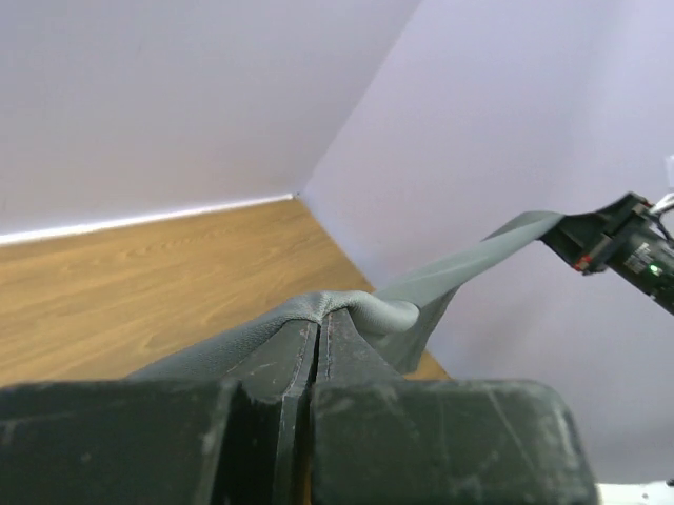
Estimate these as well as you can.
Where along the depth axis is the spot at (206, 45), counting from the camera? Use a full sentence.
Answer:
Seen from the camera, the spot at (206, 45) lies at a depth of 59 centimetres.
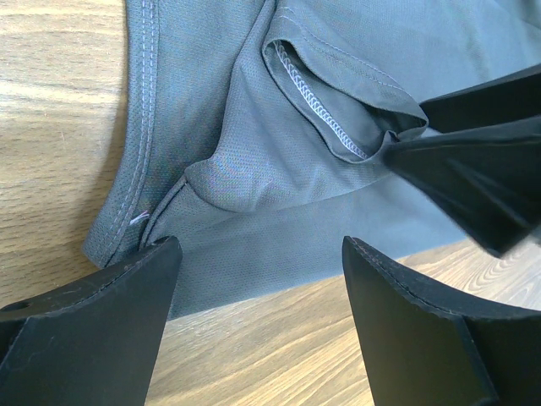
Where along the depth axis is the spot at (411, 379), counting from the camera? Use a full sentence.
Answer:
Seen from the camera, the spot at (411, 379) lies at a depth of 8 centimetres.
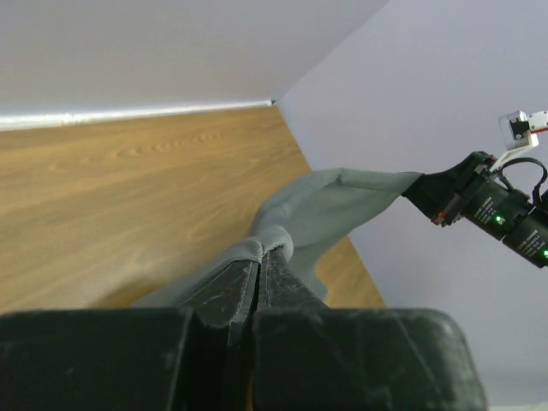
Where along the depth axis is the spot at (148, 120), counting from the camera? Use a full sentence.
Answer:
Seen from the camera, the spot at (148, 120) lies at a depth of 61 centimetres.
